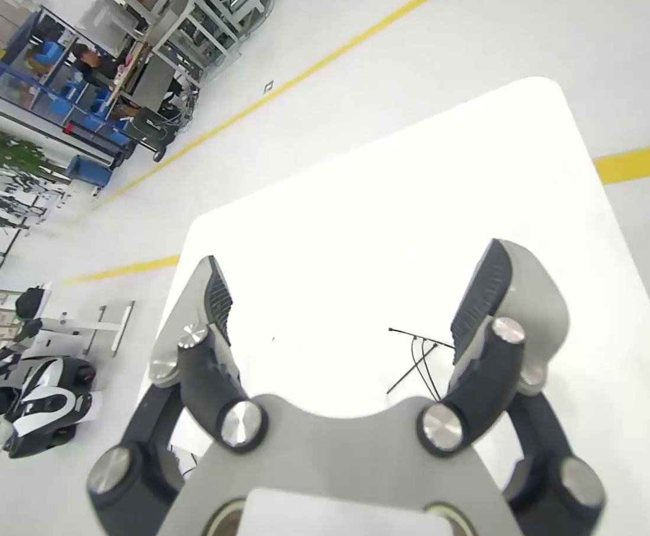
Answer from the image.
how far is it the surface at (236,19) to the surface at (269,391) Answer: 4.21 meters
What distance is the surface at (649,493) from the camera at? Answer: 0.22 meters
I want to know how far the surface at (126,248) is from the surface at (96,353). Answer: 1.12 meters
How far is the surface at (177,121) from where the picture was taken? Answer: 3.44 meters
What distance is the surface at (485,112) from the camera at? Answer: 0.38 meters
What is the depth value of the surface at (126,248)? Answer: 3.19 meters
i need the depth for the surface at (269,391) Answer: 0.50 meters
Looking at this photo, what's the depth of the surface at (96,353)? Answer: 2.74 meters
